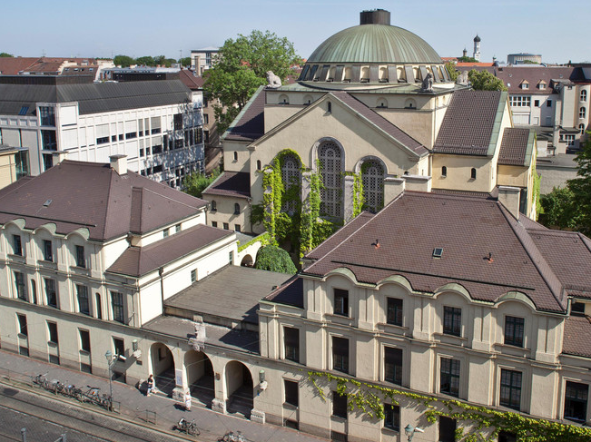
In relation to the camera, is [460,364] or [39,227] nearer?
[460,364]

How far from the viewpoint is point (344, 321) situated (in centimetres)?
3322

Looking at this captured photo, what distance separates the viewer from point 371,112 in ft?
182

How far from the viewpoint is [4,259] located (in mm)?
45729

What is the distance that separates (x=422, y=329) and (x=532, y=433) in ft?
22.9

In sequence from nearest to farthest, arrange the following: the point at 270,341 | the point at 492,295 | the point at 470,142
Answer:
the point at 492,295
the point at 270,341
the point at 470,142

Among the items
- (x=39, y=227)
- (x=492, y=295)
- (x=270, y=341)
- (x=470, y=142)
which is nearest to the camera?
(x=492, y=295)

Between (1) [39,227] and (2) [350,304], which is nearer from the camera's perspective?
(2) [350,304]

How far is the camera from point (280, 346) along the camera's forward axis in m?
35.8

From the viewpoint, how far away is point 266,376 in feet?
120

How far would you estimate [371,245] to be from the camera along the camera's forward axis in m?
33.1

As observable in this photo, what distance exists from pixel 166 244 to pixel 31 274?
30.6 ft

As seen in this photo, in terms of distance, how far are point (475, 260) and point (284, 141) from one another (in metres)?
29.7

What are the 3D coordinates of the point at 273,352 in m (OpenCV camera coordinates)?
(-1.16, 7.37, 36.04)

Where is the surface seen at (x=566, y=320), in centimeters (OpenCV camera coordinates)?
(1327, 490, 3001)

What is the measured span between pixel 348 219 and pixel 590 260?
2441 centimetres

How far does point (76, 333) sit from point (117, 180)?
34.7ft

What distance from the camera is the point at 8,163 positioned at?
222 feet

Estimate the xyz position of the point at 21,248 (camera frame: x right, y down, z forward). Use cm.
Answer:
(-1875, 179, 4518)

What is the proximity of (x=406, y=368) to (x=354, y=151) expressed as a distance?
25.4 m

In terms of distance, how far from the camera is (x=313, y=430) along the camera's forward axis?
35721 millimetres

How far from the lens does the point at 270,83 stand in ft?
221

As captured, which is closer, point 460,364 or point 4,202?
point 460,364
